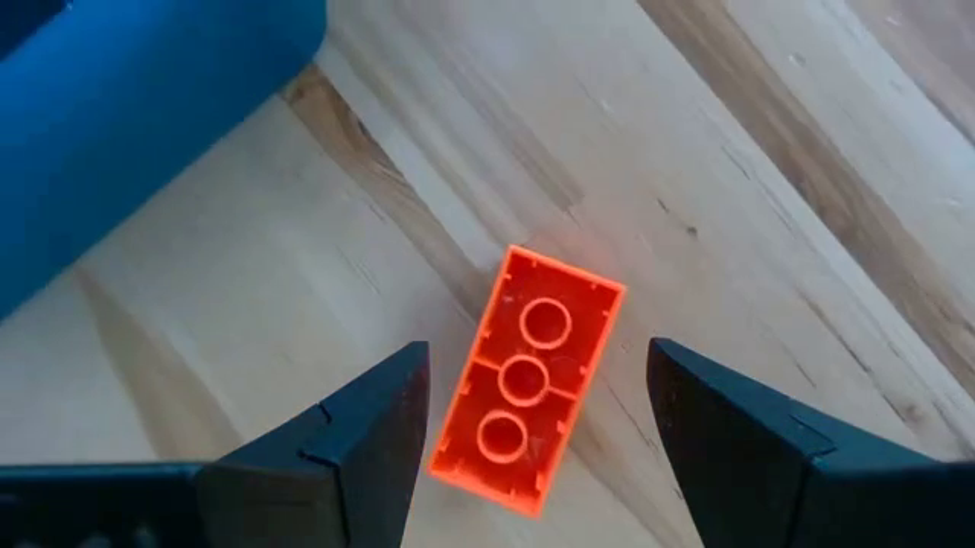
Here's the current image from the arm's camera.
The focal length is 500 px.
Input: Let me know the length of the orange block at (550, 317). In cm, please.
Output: Approximately 6.3 cm
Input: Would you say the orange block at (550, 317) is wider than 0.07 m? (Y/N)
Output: N
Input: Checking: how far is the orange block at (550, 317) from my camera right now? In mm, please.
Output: Approximately 129 mm
